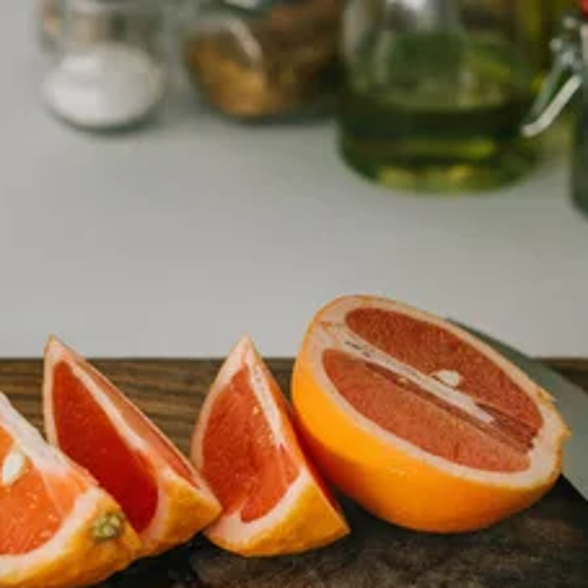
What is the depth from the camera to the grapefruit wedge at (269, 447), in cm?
96.2
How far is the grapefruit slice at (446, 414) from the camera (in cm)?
95.8
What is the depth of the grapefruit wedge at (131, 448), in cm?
96.5
